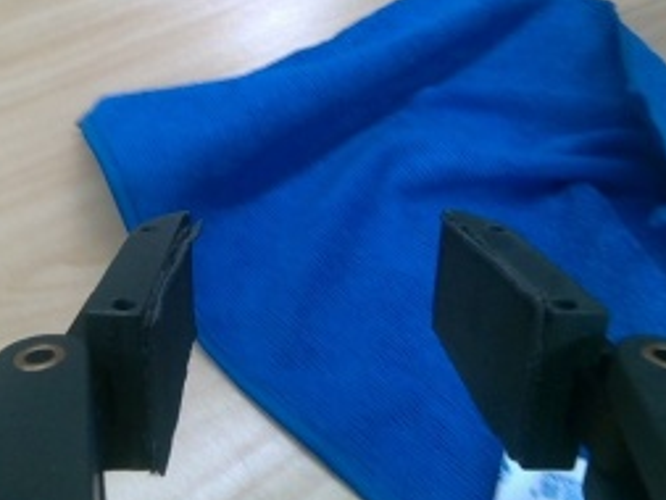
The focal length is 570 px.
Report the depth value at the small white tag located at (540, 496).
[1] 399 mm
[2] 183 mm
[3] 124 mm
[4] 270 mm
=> 2
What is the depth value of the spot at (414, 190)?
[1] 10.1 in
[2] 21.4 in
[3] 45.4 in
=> 1
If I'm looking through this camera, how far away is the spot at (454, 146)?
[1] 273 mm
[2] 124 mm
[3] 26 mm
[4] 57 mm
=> 1
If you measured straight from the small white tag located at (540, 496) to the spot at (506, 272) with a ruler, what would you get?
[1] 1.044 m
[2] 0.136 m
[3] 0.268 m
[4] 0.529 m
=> 2
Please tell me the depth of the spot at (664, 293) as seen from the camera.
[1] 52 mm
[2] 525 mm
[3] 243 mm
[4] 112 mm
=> 3
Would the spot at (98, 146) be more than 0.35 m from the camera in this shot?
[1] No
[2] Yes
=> 1
